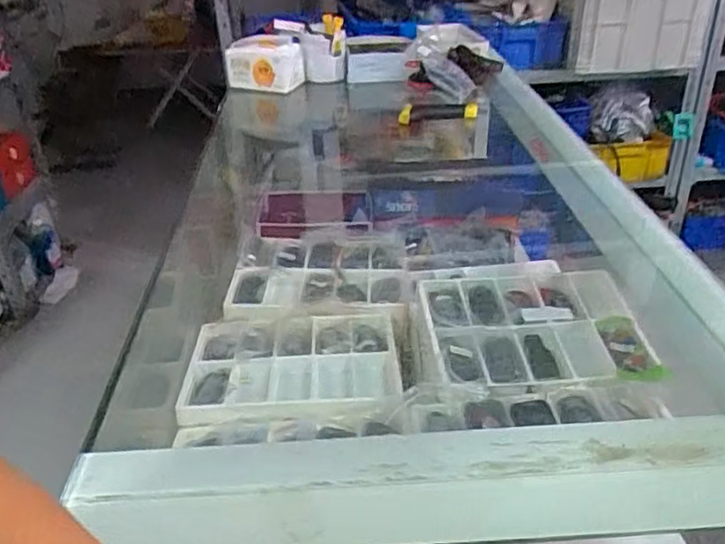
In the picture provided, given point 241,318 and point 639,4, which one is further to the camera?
point 639,4

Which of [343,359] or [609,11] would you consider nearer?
[343,359]

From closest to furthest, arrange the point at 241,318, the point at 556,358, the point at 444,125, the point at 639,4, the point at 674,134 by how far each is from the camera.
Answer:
the point at 556,358
the point at 241,318
the point at 444,125
the point at 639,4
the point at 674,134

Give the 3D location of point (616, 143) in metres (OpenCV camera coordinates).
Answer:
(0.838, -0.423, 2.166)

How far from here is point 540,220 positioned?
219.2cm

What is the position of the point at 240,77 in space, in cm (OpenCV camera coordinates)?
(-21.7, -34.6, 116.9)

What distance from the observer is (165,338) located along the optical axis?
83.3 centimetres

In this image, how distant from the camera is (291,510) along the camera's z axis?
413mm

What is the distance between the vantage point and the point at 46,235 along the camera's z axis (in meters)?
2.378

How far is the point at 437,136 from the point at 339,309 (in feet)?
2.211

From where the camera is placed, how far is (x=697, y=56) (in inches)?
78.54

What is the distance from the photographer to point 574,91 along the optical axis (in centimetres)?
203.5

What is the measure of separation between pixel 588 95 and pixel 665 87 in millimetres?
243

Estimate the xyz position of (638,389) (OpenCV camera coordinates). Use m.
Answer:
(0.285, 0.122, 0.678)

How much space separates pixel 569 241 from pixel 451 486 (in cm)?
193.2

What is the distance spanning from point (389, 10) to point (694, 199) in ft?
4.106

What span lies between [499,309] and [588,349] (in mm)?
106

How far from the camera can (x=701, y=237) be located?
7.619 feet

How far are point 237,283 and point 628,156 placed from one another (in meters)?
1.705

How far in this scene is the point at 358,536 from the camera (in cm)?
39.2

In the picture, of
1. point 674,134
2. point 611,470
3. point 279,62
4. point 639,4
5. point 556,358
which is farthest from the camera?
point 674,134

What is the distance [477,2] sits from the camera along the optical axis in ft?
6.543

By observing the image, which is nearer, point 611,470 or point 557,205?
point 611,470
